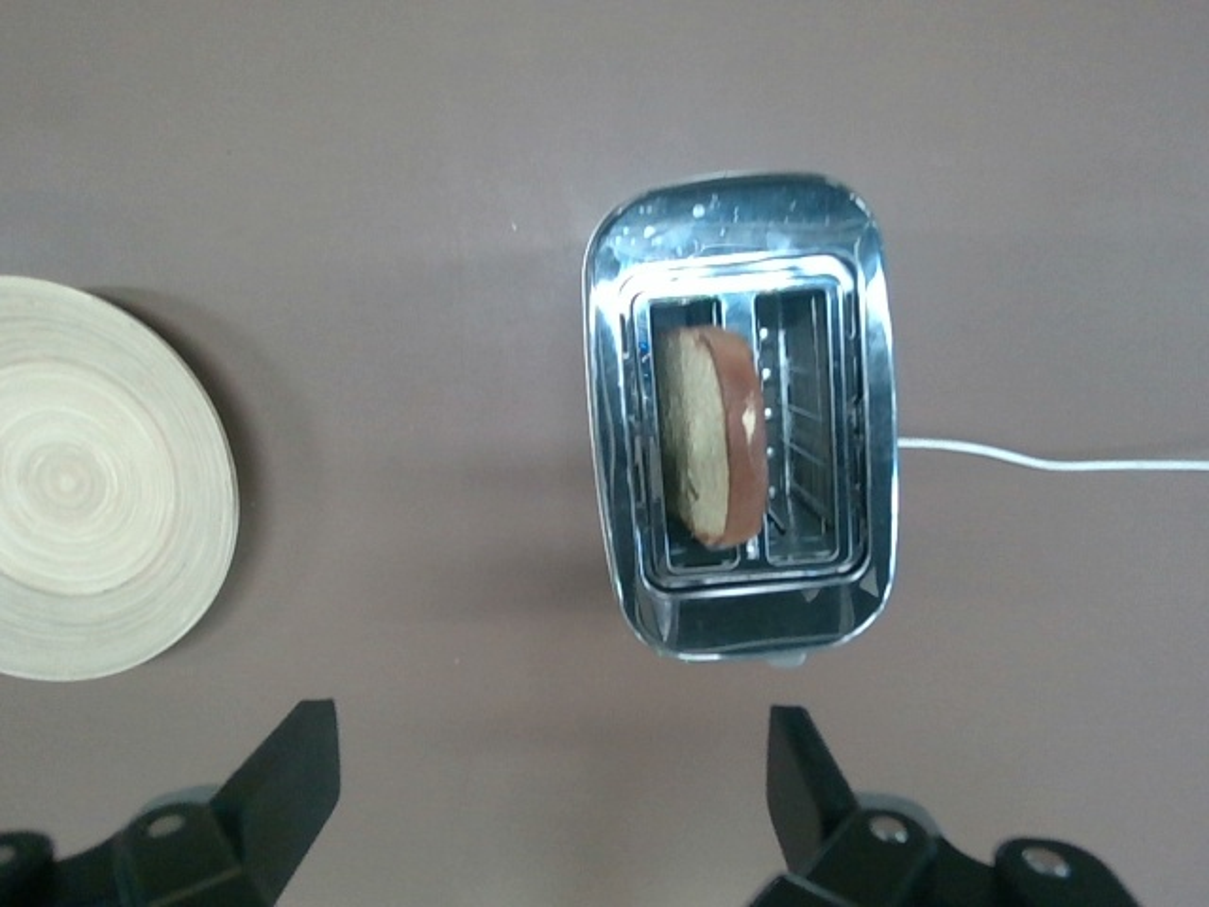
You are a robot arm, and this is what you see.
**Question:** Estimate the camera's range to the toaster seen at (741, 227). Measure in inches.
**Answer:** 13.8 inches

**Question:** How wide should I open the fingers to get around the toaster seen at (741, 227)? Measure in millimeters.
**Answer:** 156 millimeters

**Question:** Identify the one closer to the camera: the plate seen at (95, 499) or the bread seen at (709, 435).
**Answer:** The bread

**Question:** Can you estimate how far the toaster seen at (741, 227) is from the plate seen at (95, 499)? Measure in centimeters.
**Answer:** 53.2 centimeters

